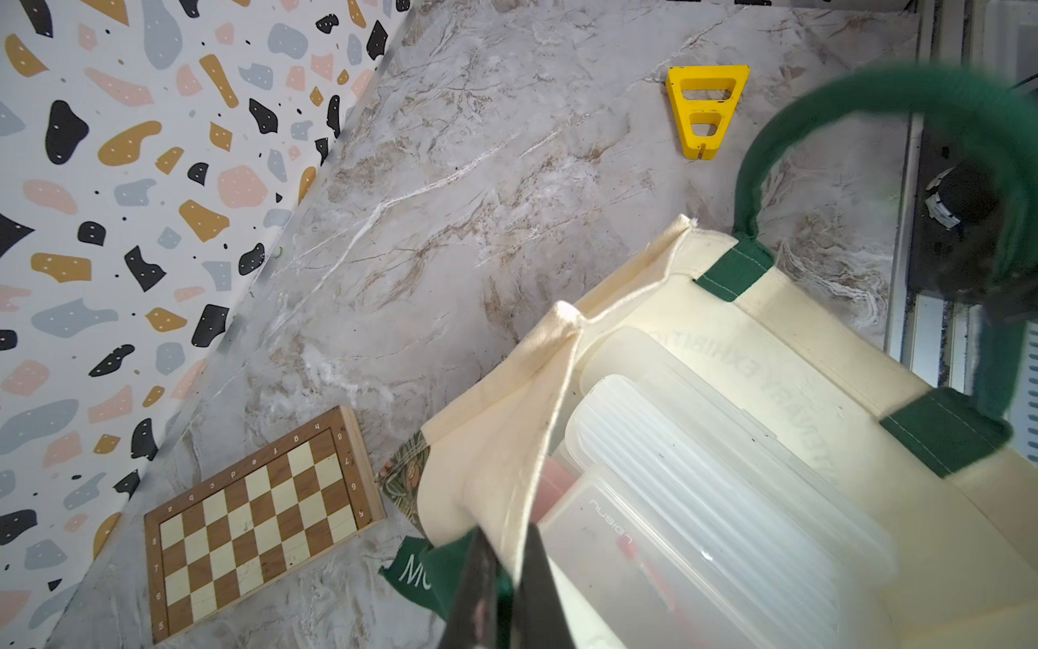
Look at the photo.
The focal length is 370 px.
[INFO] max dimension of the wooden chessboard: 238 millimetres
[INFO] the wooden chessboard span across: 122 millimetres
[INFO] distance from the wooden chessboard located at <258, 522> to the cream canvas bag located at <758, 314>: 473 millimetres
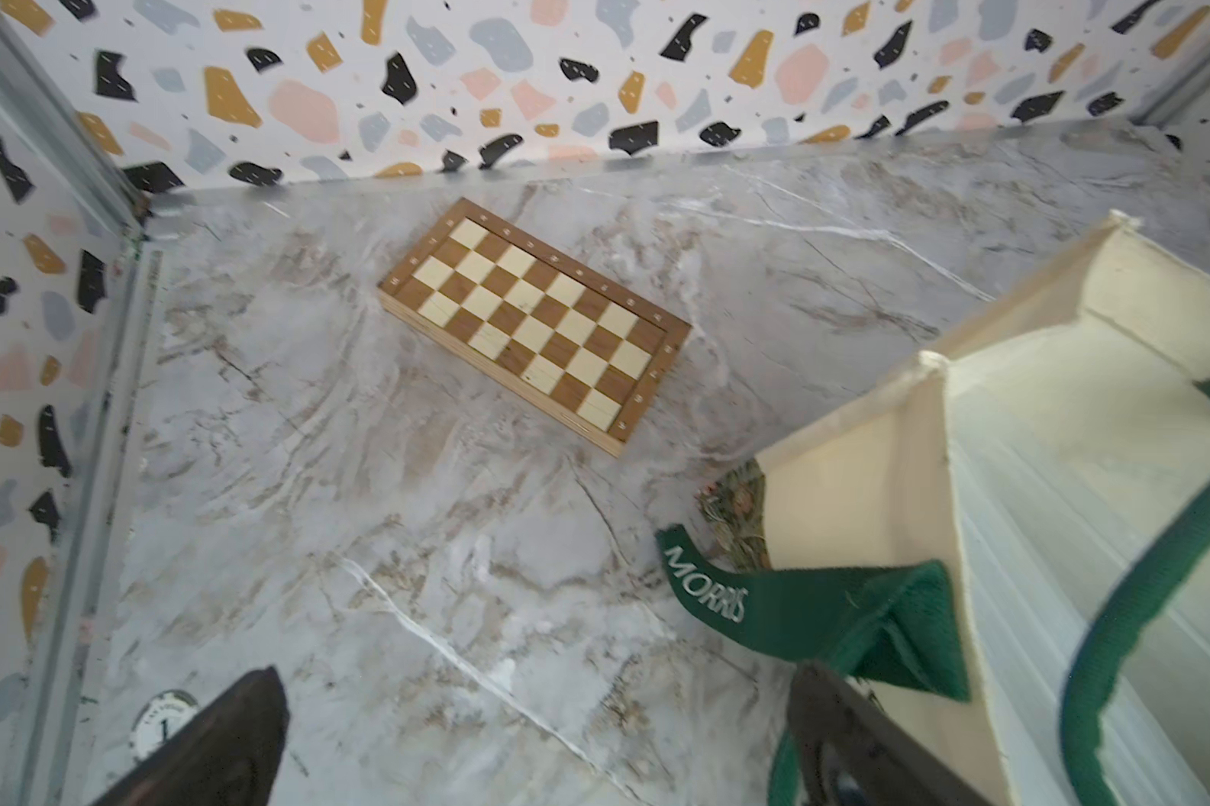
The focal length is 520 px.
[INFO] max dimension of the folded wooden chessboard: 233 millimetres
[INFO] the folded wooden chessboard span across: 121 millimetres
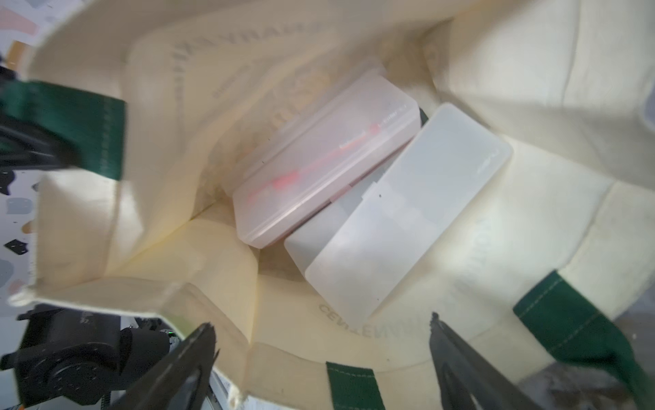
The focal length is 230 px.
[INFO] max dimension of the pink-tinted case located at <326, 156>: 194 millimetres
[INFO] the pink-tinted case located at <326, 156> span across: 89 millimetres
